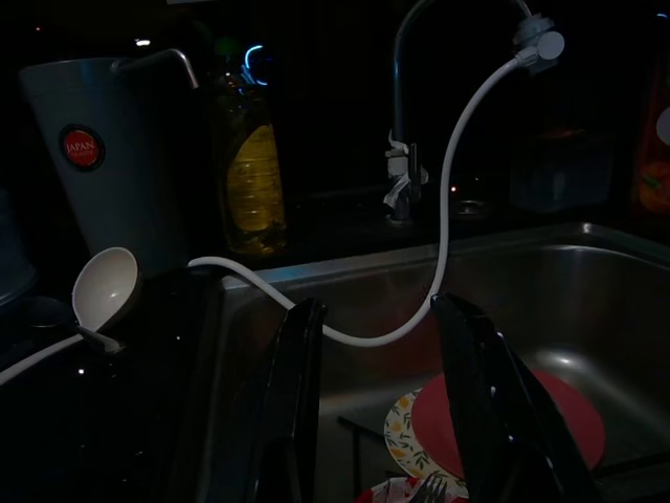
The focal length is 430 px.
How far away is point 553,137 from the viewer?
569 mm

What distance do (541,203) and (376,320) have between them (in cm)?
29.3

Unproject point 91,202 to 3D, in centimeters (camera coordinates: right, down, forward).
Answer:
(-25.6, -4.9, 44.1)

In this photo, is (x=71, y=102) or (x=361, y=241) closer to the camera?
(x=71, y=102)

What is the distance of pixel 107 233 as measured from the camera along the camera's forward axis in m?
0.455

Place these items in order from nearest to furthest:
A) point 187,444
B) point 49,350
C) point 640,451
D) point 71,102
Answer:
point 187,444 < point 49,350 < point 71,102 < point 640,451

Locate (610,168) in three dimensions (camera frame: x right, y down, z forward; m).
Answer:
(0.391, -0.116, 0.602)

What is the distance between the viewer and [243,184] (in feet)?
1.762

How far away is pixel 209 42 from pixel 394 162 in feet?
0.862

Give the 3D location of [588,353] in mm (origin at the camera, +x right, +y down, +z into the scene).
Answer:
(340, 141, 569)

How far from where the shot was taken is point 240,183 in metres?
0.537

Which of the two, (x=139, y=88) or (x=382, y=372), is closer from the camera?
(x=139, y=88)

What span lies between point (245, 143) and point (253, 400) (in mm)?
486

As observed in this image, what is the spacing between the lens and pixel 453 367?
92 millimetres

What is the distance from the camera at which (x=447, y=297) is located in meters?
0.099

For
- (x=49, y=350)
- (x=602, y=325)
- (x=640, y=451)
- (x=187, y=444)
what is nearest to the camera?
(x=187, y=444)

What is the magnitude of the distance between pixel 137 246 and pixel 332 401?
0.311 meters

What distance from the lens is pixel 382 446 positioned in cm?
50.7

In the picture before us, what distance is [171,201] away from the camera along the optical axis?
0.490 metres

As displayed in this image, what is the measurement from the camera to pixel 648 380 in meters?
0.500

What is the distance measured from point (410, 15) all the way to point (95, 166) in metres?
0.377

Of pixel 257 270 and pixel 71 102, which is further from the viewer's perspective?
pixel 257 270

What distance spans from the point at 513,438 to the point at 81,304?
418 millimetres
